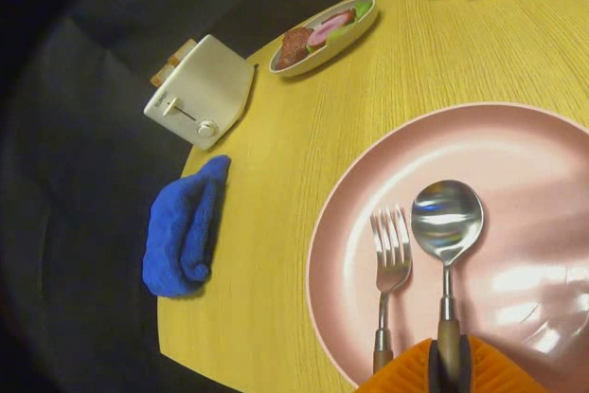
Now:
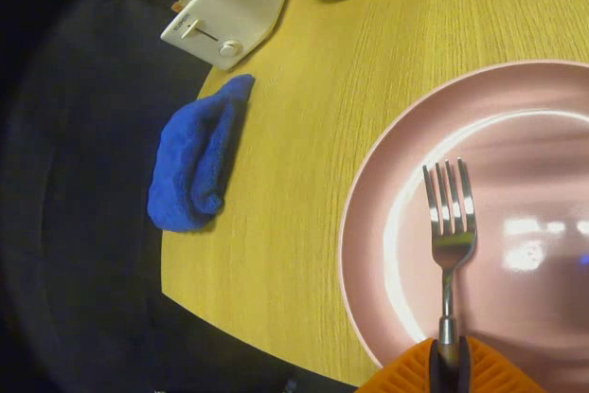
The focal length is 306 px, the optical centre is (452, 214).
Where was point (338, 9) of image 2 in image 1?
[297, 90]
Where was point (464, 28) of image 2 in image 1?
[395, 102]
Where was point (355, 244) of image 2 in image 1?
[316, 293]
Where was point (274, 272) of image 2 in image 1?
[257, 327]
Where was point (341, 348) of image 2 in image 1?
[314, 385]
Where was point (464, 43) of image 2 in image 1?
[395, 115]
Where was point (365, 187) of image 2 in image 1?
[321, 245]
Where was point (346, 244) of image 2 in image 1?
[308, 293]
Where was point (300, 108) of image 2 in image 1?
[269, 184]
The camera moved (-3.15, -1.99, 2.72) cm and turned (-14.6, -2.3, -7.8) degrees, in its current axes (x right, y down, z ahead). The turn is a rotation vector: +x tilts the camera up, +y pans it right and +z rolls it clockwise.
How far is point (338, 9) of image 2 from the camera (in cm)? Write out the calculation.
Match in image 1: (297, 90)
Lens distortion: too large to triangulate
Depth by eye ≈ 26.3 cm
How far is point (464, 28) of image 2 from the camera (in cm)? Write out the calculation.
Match in image 1: (395, 102)
Lens distortion: too large to triangulate
Depth by eye ≈ 19.7 cm
